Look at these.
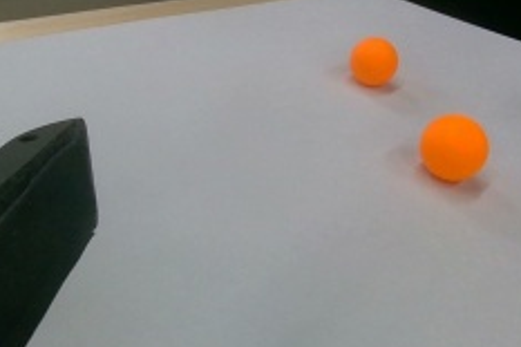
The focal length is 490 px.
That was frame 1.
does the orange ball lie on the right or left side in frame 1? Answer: right
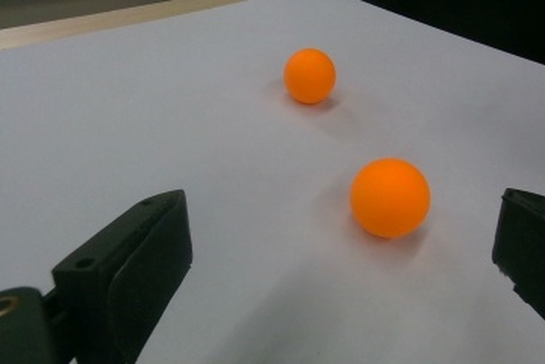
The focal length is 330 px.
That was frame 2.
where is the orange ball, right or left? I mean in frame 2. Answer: right
